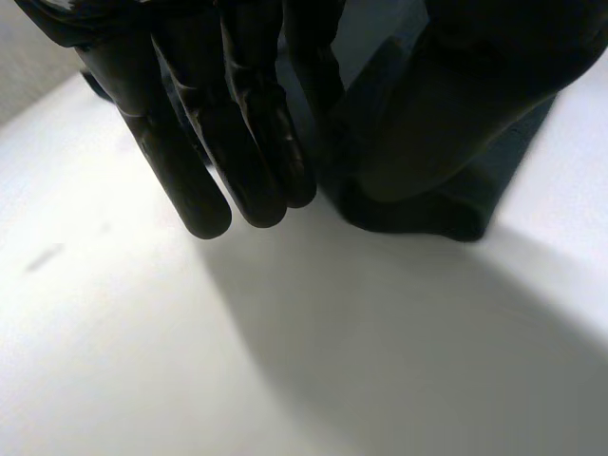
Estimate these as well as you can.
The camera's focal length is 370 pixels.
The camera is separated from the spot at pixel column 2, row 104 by 633 mm.
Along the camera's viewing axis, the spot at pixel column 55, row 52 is 634 mm out.
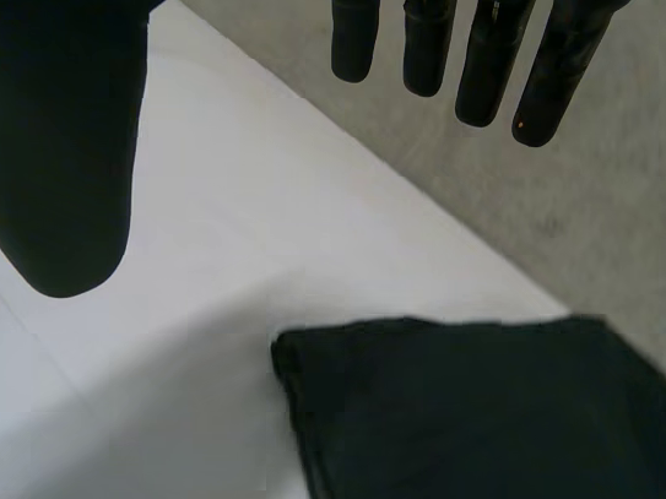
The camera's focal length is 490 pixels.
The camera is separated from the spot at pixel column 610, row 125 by 556 mm.
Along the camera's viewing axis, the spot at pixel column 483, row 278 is 562 mm out.
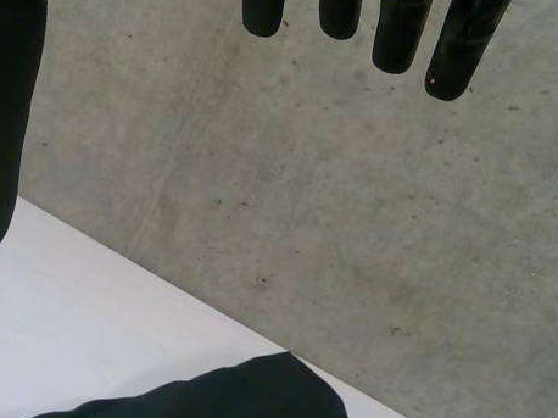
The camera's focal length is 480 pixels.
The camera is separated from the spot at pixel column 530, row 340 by 669 mm.
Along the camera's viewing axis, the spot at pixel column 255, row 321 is 737 mm out.
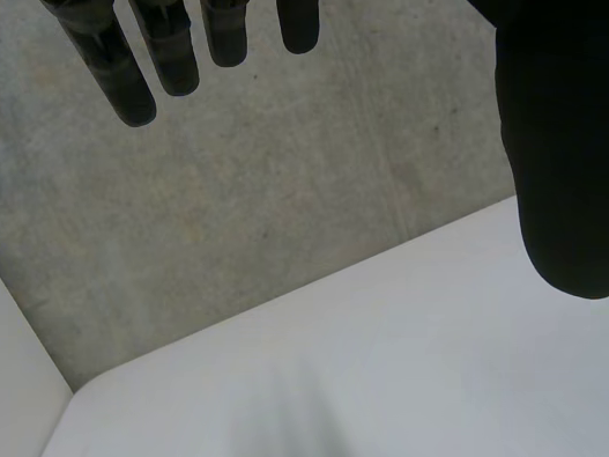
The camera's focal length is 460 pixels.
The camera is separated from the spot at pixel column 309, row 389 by 492 mm.
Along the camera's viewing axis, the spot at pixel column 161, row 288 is 686 mm out.
